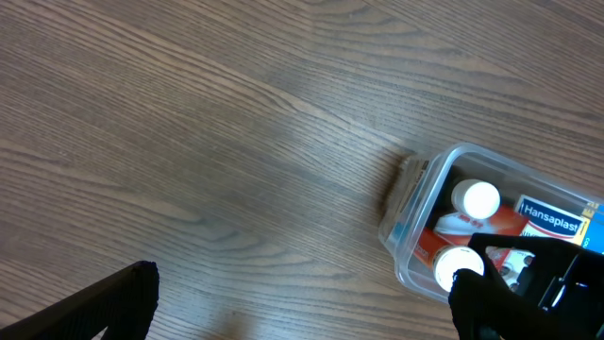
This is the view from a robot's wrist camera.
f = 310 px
estimated depth of pixel <397, 65> - 13.3 inches
3D dist pixel <29, 96> to pixel <511, 163> - 18.3 inches
nearest pick (pixel <29, 96>, pixel <511, 163>) - pixel <511, 163>
estimated 3D distance, pixel <109, 97> to pixel <559, 76> - 19.8 inches
pixel <12, 212> distance to camera - 12.7 inches
pixel <364, 141> → pixel <12, 212> length - 15.2 inches
